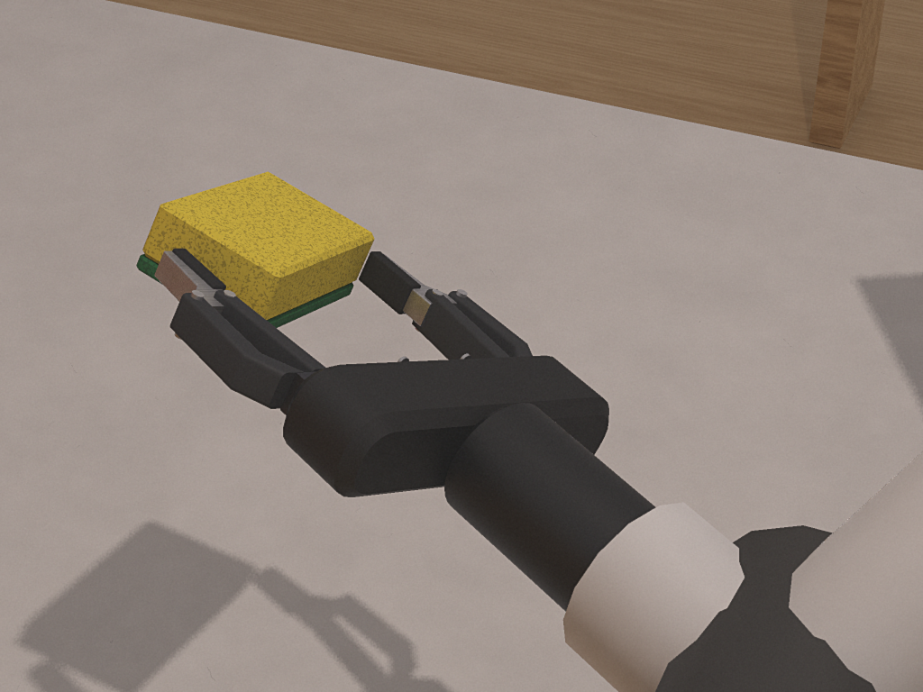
Give the depth of the sponge @ <264, 245> relative to the camera. I need it in centimetres. Round it.
76
Which is closer to where the photo was taken from, the spot at <387, 318> or the spot at <689, 683>?
spot at <689, 683>
Work out whether the spot at <519, 410> or the spot at <297, 326> is the more distant one.
spot at <297, 326>
I need the actual distance from the sponge @ <264, 245> to the spot at <387, 318>, not the on-screen one. I need it in centimetres. Round it.
42
